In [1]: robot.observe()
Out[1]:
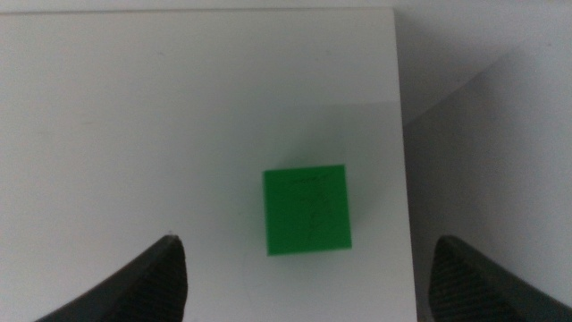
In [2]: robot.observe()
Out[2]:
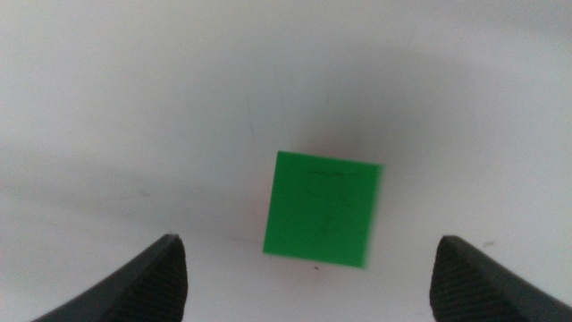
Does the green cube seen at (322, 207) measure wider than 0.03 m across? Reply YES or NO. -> YES
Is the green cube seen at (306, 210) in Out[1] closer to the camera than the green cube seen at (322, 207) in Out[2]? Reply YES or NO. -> NO
